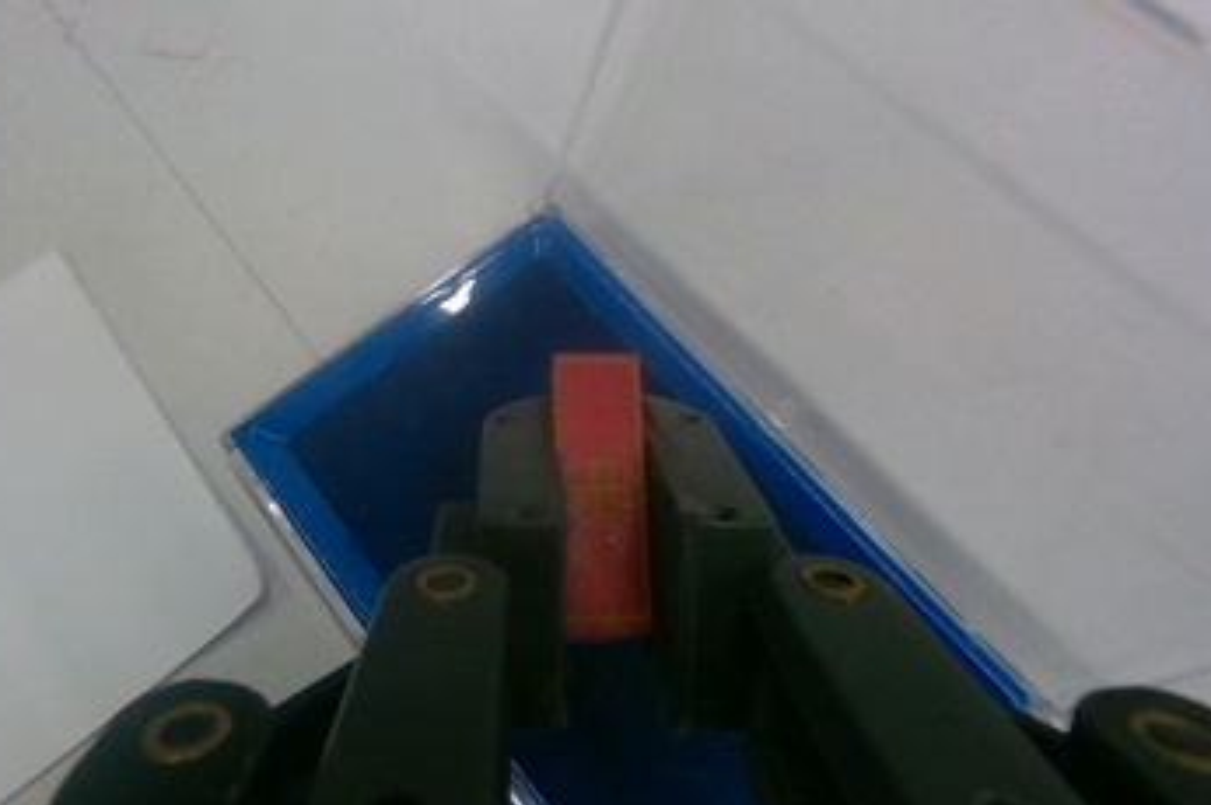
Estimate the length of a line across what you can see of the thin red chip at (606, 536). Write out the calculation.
Physical size ≈ 3.5 cm
Opposite edges: (594, 353), (613, 639)
Size in the image = √((613 − 594)² + (639 − 353)²) = 287 px
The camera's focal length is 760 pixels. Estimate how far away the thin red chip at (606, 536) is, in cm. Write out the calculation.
Distance from the camera = focal length × physical size ÷ size in the image = 760 × 3.5 ÷ 287 = 9.3 cm
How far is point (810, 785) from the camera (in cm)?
6.2
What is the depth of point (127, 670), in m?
0.15
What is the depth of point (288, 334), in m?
0.18
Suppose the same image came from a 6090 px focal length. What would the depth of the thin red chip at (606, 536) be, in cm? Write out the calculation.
Distance from the camera = focal length × physical size ÷ size in the image = 6090 × 3.5 ÷ 287 = 74.3 cm
